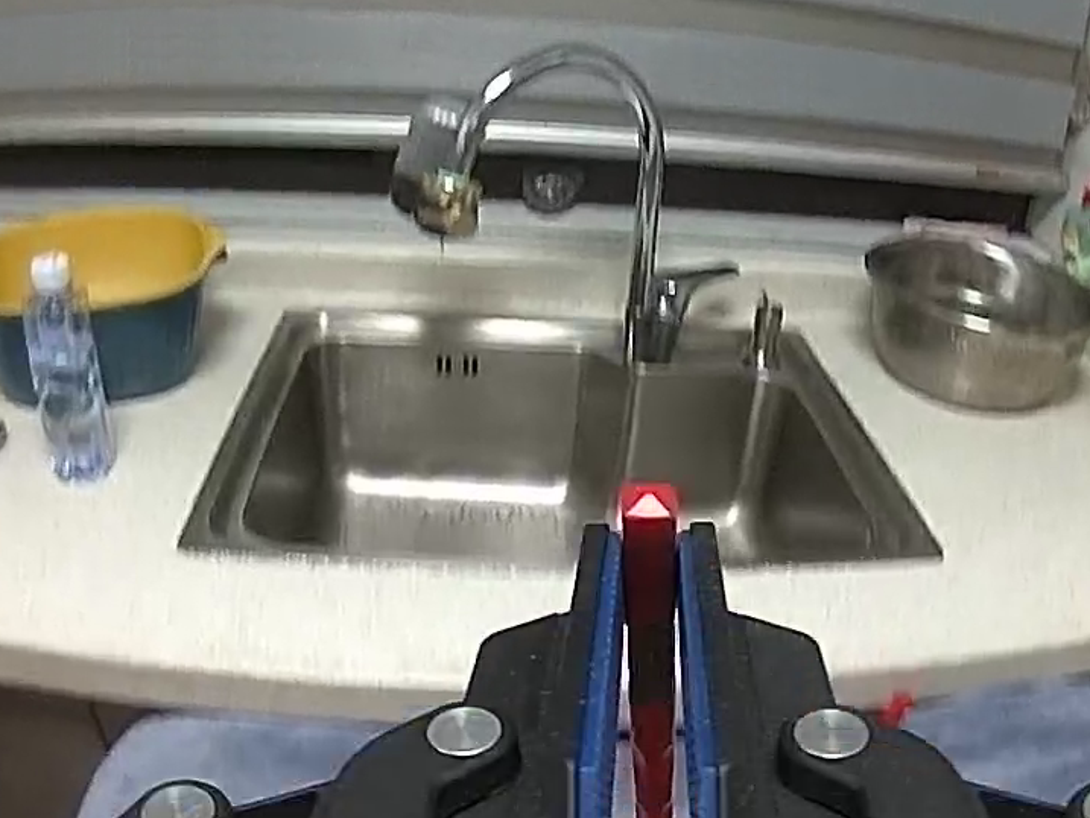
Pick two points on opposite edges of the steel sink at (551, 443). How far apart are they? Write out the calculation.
Physical span ≈ 57.9 cm
Endpoints: (230, 428), (883, 459)
Span in pixels = √((883 − 230)² + (459 − 428)²) = 654 px
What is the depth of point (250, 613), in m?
0.548
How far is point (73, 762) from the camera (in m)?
0.524
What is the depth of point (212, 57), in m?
0.940
